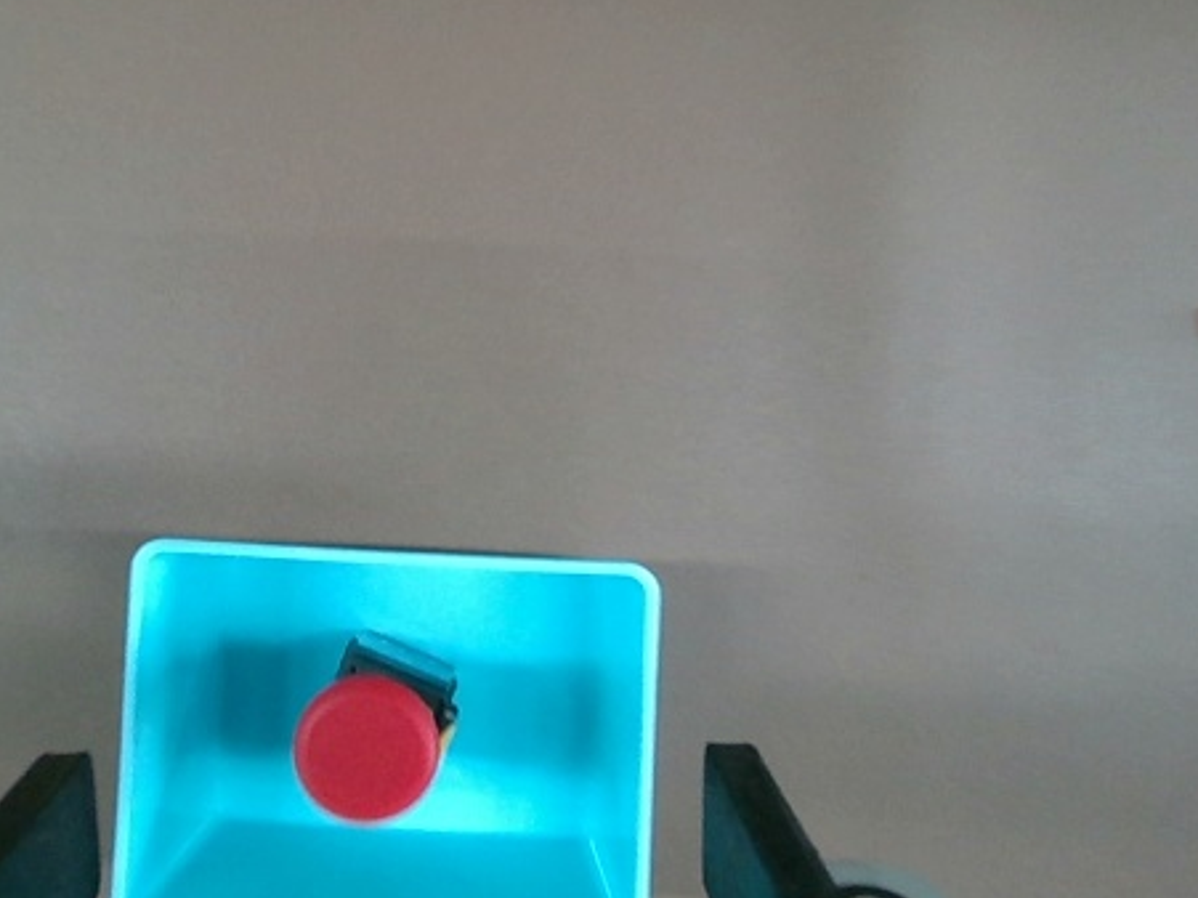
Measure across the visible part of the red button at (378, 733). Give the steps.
Real span ≈ 3.9 cm
Opposite edges: (312, 700), (440, 764)
Span in pixels = √((440 - 312)² + (764 - 700)²) = 143 px
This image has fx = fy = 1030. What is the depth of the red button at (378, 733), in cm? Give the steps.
Distance from the camera = focal length × real span / span in pixels = 1030 × 3.9 / 143 = 28.1 cm
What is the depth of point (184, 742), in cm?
32.8
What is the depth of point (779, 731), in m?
0.350
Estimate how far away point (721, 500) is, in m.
0.352
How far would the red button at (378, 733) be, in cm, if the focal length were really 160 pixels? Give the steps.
Distance from the camera = focal length × real span / span in pixels = 160 × 3.9 / 143 = 4.4 cm
